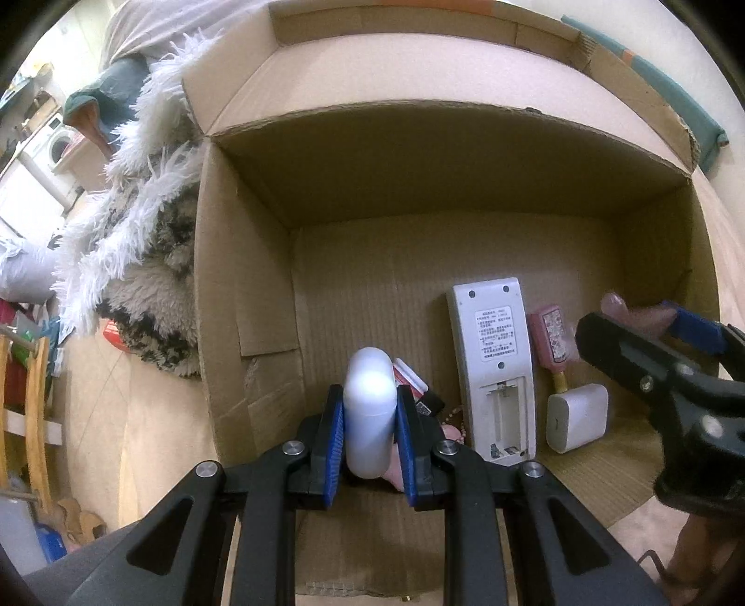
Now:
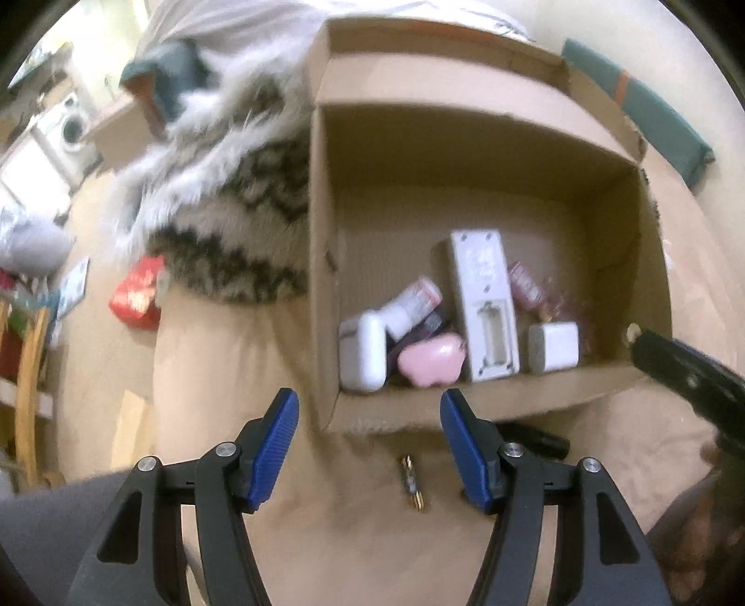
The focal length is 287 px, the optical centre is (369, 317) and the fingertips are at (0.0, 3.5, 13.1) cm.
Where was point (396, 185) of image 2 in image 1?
[375, 214]
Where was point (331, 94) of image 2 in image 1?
[237, 116]
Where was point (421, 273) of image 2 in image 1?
[412, 342]
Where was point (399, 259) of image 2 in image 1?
[382, 326]
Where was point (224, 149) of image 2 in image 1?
[141, 204]
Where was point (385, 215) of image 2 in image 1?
[360, 262]
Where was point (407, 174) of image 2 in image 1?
[387, 201]
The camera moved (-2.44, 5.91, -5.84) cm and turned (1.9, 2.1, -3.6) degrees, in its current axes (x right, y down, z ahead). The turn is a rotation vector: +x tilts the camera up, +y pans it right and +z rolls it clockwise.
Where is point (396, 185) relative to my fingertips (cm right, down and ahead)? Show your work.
Match in image 1: (375, 214)
Lens distortion: too large to triangulate
Estimated depth ≈ 23.8 cm
Right of the camera ≈ 2.5 cm
Down from the camera ≈ -11.8 cm
From the fingertips = (right, down, depth) - fingertips = (2.5, -11.8, 23.8) - (0.0, 3.5, 13.1) = (2.5, -15.3, 10.7) cm
Between the fingers? no
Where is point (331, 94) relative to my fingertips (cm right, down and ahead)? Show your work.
Match in image 1: (237, 116)
Lens distortion: too large to triangulate
Estimated depth ≈ 14.2 cm
Right of the camera ≈ -2.4 cm
Down from the camera ≈ -14.2 cm
From the fingertips = (right, down, depth) - fingertips = (-2.4, -14.2, 14.2) - (0.0, 3.5, 13.1) = (-2.4, -17.7, 1.1) cm
Between the fingers? no
